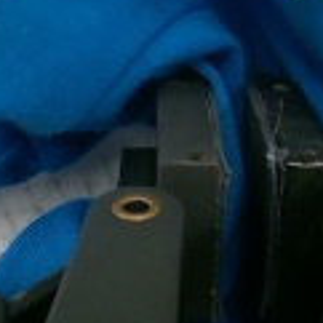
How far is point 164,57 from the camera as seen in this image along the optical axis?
3.64 inches

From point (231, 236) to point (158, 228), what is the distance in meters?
0.021

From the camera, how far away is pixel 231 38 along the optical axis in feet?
0.314

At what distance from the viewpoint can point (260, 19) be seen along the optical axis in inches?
3.78

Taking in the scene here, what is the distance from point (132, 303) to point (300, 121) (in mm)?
41

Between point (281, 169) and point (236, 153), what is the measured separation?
0.048 feet

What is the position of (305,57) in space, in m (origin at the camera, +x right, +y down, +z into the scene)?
(0.023, -0.017, 0.092)

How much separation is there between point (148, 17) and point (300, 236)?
0.042m

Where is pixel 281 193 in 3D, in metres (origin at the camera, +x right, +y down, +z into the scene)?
(0.016, 0.004, 0.077)

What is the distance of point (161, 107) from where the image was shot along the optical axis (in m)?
0.090

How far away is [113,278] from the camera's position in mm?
61

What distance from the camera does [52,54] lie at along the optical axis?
91mm

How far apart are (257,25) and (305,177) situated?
1.30 inches

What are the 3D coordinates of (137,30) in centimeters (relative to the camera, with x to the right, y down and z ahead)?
(-0.4, -2.1, 9.3)

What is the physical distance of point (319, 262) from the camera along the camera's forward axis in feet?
0.262

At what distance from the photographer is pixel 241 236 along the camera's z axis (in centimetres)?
8.8

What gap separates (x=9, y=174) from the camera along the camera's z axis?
10.8cm
